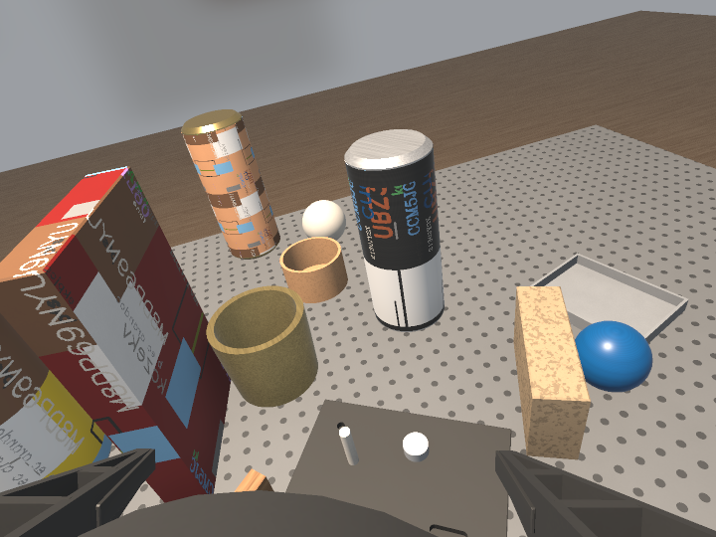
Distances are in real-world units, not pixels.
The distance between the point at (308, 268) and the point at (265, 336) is 96 mm.
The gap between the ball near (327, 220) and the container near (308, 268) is 22 mm.
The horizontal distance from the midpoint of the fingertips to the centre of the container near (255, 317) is 157 mm.
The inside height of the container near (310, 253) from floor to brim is 28 mm.
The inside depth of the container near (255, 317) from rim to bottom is 46 mm.
